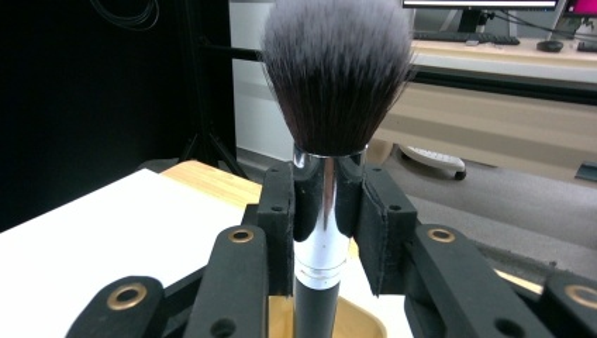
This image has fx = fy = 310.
**Question:** Camera-to-point at [59, 168] range?
**Answer:** 48.7 inches

**Question:** Does the point at [27, 188] lie farther from the camera than the point at [224, 245]?
**Answer:** yes

**Question:** In this image, which is closer: the point at [202, 223] or the point at [327, 116]?
**Answer:** the point at [327, 116]

**Question:** distance from camera to the point at [40, 107]?
**Answer:** 44.5 inches

**Question:** Can you tell if the point at [593, 93] is more than 60 inches away from the camera?
**Answer:** no

